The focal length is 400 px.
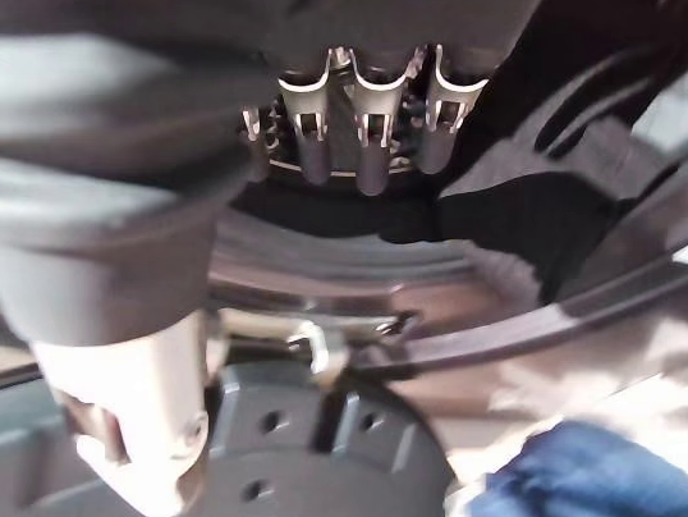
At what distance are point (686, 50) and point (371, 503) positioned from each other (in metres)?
0.23

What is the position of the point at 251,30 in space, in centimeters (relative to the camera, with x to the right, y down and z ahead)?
(-1.2, -2.9, 5.2)

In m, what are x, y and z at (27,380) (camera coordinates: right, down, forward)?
(-0.109, 0.042, 0.132)

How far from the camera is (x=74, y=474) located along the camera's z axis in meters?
0.13

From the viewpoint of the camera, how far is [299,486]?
167mm

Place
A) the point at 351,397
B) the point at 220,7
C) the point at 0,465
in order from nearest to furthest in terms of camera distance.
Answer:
1. the point at 220,7
2. the point at 0,465
3. the point at 351,397

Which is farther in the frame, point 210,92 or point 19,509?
point 19,509

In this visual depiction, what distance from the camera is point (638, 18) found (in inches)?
6.22

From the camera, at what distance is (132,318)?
2.45 inches

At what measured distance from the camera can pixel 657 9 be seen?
15.8cm

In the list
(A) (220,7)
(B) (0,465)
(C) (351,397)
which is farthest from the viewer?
(C) (351,397)

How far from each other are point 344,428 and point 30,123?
15.5 cm

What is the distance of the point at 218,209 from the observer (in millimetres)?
60

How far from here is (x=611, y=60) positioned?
6.43 inches

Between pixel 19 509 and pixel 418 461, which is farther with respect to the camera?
pixel 418 461

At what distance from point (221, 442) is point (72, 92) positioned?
0.459 feet

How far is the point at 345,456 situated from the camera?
0.17 metres

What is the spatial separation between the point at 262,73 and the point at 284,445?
144mm

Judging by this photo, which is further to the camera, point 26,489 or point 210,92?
point 26,489

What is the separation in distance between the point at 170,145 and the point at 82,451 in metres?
0.07

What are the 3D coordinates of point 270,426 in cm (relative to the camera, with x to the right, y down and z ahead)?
(-2.9, 6.6, 15.4)

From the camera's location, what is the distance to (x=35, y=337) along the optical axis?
0.196ft

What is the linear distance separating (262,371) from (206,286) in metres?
0.09
